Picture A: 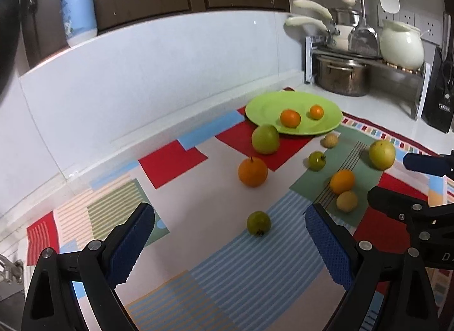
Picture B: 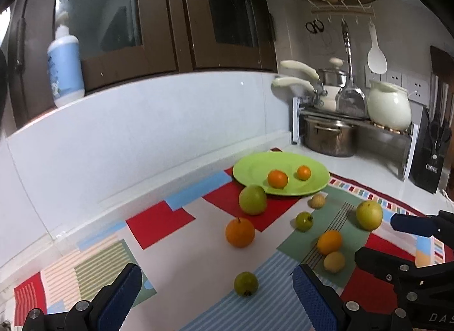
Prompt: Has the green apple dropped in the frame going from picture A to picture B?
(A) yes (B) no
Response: (A)

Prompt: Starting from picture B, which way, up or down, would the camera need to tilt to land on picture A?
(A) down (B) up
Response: (A)

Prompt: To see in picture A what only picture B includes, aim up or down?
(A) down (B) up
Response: (B)

